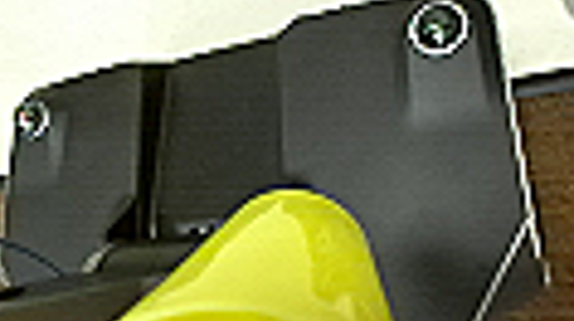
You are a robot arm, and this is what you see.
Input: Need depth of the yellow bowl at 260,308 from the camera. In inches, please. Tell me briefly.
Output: Approximately 3.5 inches.
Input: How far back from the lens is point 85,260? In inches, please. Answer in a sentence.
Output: It's 21.7 inches away.
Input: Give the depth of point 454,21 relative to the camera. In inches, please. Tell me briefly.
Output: Looks like 16.5 inches.
